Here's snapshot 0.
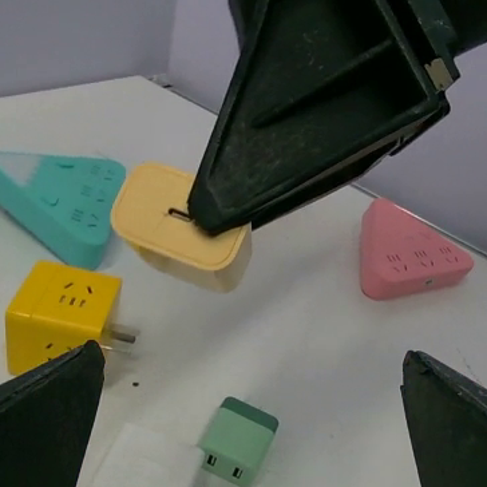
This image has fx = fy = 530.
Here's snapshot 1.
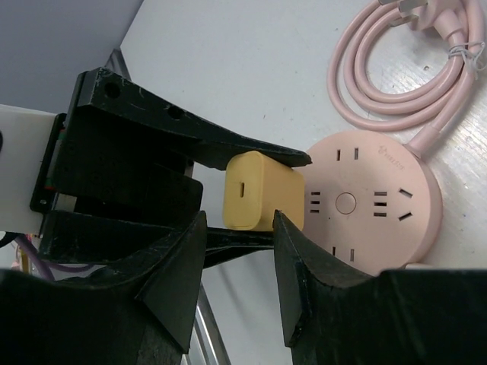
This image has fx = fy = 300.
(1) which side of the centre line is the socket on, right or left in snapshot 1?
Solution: right
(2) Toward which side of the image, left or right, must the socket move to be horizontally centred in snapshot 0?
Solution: left
